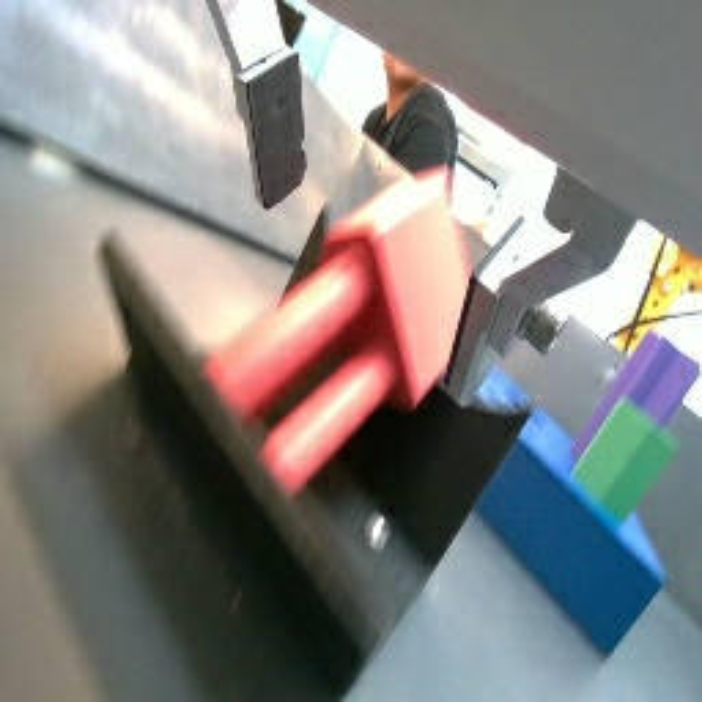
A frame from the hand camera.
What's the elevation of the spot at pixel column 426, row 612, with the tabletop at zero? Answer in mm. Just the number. 0
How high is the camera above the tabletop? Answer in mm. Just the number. 89
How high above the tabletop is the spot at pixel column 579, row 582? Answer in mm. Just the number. 18
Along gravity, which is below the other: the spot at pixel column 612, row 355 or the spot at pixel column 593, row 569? spot at pixel column 593, row 569
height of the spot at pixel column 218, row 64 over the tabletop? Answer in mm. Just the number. 89
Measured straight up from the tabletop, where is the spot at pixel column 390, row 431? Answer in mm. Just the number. 31
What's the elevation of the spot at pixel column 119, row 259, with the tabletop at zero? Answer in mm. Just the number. 36
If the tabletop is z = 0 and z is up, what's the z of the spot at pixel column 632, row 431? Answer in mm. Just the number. 89
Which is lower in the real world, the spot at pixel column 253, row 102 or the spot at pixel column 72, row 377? spot at pixel column 72, row 377
